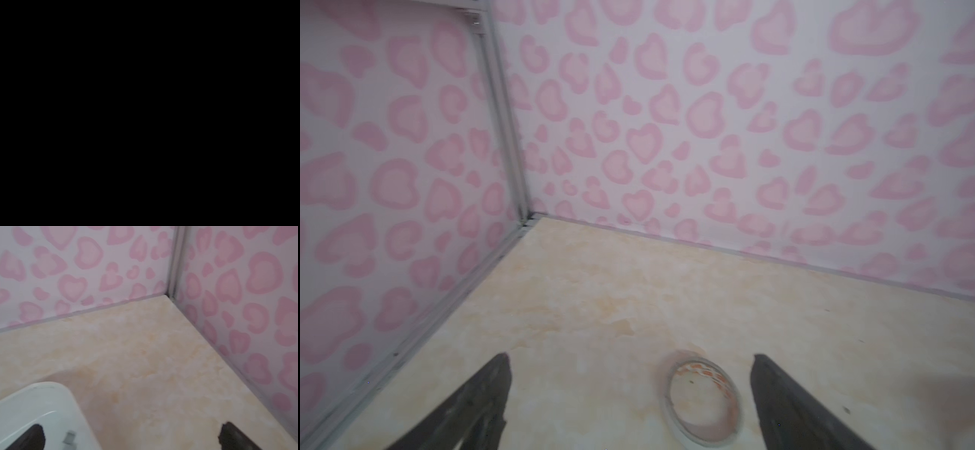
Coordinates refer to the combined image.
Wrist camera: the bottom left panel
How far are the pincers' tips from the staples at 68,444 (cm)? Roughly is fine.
It measures 22 cm.
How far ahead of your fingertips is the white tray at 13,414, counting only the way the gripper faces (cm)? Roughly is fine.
Looks like 12 cm.
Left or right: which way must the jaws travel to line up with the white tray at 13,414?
Pretty sure it's left.
